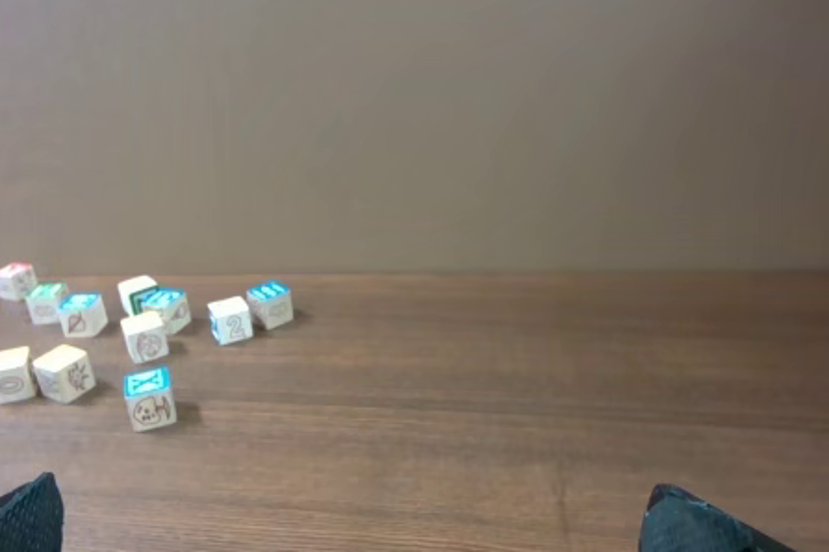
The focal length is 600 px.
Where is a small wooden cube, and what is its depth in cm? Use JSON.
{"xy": [63, 369], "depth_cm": 44.7}
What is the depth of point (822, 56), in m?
0.51
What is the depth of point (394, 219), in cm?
62.3
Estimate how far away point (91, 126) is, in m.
0.61
